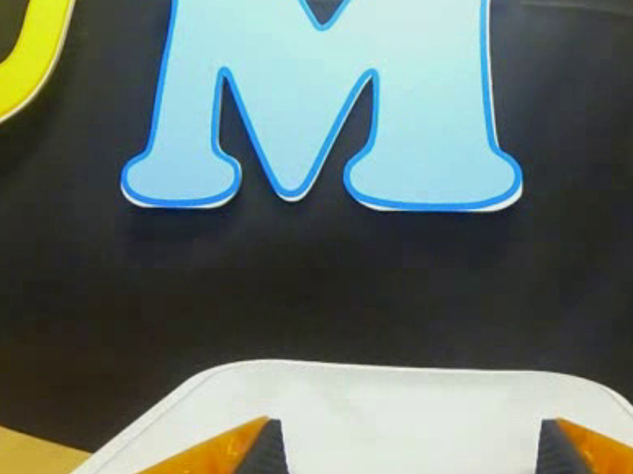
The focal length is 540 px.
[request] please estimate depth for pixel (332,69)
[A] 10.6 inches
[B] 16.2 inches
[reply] [B]
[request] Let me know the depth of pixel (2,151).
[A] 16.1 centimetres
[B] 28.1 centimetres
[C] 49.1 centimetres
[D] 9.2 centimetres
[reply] [C]
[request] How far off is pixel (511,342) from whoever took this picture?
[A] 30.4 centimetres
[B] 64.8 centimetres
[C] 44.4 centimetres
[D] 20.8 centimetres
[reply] [C]
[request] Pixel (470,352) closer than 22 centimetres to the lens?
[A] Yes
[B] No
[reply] [B]
